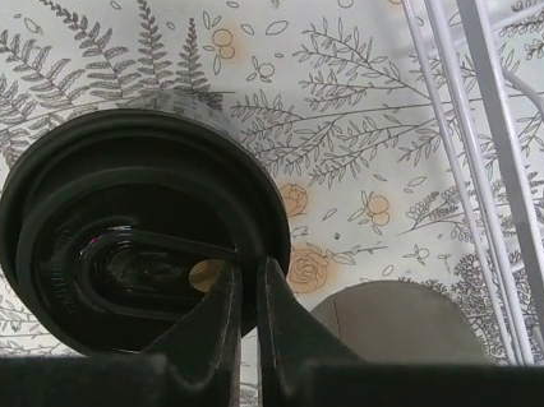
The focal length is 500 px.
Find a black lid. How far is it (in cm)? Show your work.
Position in the image: (125, 200)
Edges: (13, 286), (248, 155)
Span in the image = √((248 - 13)² + (286 - 155)²) = 269 px
Real span ≈ 7.9 cm
Distance from the camera = focal length × real span / span in the image = 500 × 7.9 / 269 = 14.7 cm
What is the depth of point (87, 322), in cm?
15.6
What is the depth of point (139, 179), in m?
0.131
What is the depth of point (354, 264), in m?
0.263
